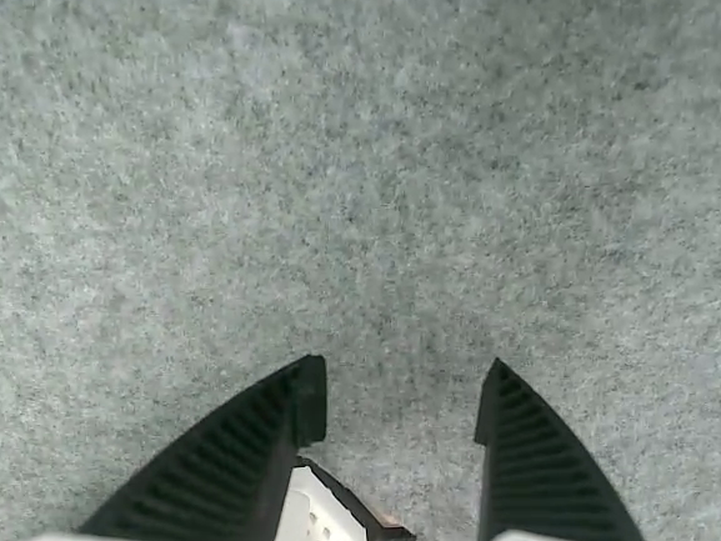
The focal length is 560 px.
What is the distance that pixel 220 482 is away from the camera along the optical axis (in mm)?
88

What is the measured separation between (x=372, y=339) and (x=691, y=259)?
129mm

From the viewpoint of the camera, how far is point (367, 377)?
9.48 inches

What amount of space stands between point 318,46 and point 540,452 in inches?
5.97

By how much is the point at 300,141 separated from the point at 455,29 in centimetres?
6.5

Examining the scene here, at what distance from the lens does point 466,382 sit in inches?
9.39

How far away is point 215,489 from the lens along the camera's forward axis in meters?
0.086

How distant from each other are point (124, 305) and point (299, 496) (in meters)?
0.113

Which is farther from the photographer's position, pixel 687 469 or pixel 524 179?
pixel 687 469

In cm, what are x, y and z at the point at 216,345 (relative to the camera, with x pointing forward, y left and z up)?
(23.6, 6.0, -3.1)

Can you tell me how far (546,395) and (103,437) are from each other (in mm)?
197

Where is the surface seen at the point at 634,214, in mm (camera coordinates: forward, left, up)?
(214, -103, 21)

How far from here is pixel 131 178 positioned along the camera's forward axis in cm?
21.0

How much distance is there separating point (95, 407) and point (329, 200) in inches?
5.53

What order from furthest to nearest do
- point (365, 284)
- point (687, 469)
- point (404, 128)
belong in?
point (687, 469), point (365, 284), point (404, 128)

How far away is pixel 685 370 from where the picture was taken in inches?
9.41

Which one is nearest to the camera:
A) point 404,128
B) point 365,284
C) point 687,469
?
point 404,128

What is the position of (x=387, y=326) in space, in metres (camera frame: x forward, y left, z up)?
(0.231, -0.011, -0.023)

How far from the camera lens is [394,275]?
223 mm

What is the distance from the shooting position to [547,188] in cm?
21.0

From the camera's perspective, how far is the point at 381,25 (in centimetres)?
19.0

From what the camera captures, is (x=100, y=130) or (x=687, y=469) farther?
(x=687, y=469)

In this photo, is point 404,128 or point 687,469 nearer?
point 404,128
